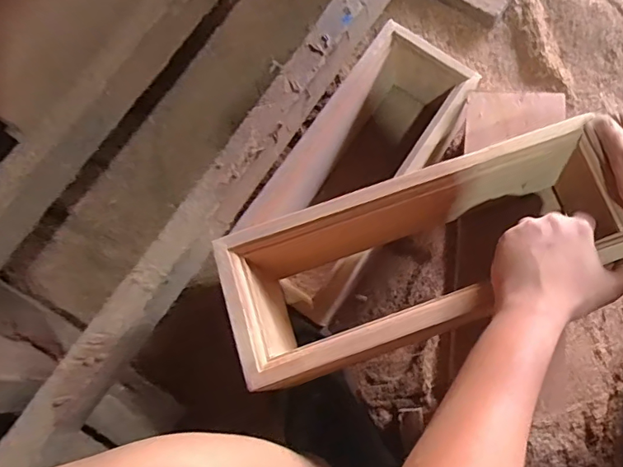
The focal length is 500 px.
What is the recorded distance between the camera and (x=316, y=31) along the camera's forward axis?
0.58m

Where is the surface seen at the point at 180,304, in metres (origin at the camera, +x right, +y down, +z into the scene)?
(-0.169, 0.098, 0.730)

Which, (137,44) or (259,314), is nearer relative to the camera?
(259,314)

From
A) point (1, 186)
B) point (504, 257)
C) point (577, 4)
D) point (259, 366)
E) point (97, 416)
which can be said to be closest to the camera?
point (504, 257)

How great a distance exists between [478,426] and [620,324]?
0.47m

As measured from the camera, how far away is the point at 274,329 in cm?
51.6

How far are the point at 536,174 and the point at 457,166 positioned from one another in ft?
0.36

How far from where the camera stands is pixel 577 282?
0.39m

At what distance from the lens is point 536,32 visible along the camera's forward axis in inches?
29.99

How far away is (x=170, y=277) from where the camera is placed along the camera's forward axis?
54.9 centimetres

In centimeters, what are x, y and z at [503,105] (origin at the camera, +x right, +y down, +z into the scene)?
(24.9, -16.6, 61.5)

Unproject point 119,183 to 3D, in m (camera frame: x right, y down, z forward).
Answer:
(-0.263, -0.070, 0.792)

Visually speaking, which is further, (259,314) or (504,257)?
(259,314)

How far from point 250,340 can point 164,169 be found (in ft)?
1.41

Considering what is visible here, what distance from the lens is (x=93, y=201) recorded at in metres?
0.78

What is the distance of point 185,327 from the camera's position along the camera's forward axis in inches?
28.66

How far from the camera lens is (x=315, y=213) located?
50.5 centimetres

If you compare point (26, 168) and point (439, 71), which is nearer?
point (26, 168)

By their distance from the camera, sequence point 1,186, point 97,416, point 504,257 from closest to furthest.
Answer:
point 504,257, point 1,186, point 97,416

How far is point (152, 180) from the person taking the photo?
0.81 meters

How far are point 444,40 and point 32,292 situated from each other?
2.287ft

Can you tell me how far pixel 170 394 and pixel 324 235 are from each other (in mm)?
342

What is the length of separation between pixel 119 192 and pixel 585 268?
2.122 feet
